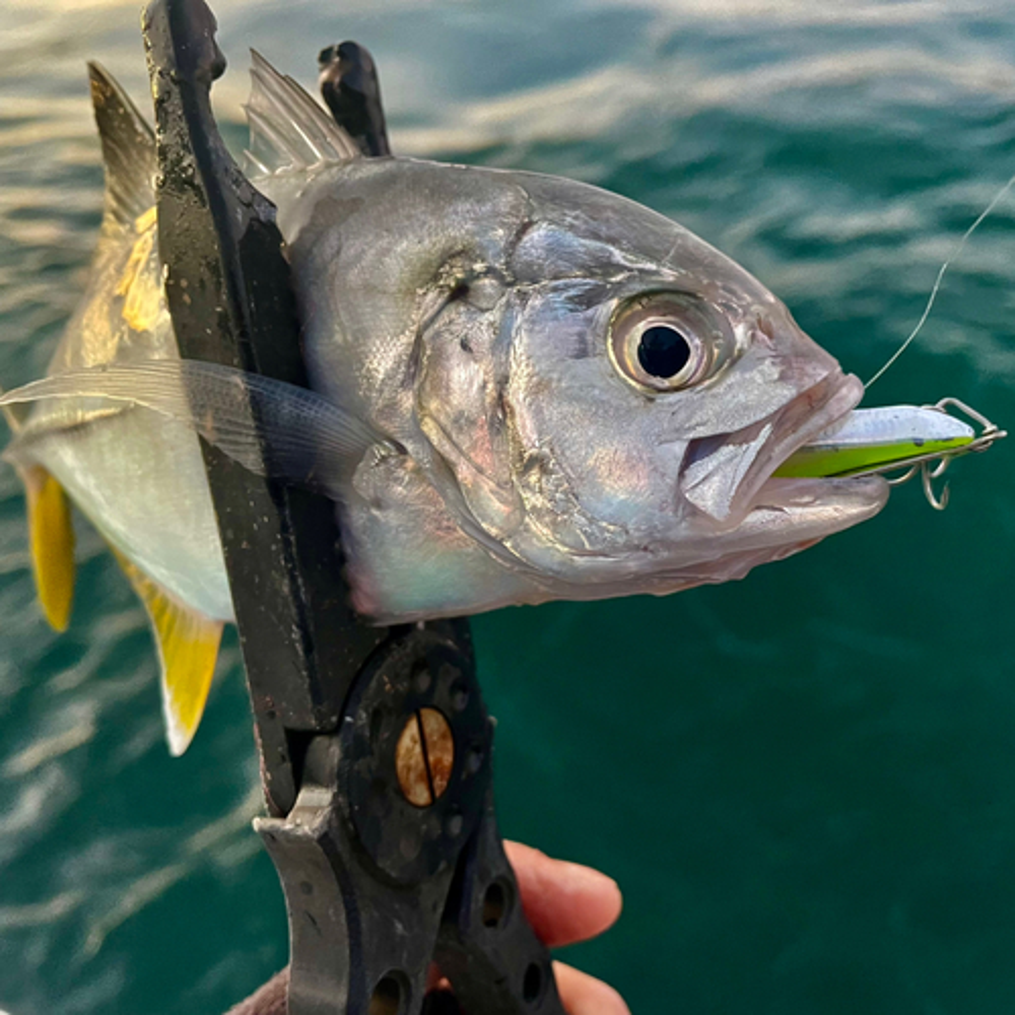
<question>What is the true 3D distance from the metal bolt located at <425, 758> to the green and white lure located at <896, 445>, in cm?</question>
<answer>9.3 centimeters</answer>
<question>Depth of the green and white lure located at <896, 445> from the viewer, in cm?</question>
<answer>21.8 centimeters</answer>
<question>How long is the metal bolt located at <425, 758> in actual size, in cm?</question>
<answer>1.7 centimeters</answer>
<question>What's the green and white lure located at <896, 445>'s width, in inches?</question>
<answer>0.5 inches</answer>
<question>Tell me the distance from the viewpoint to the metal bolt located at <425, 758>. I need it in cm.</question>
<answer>24.0 centimeters</answer>
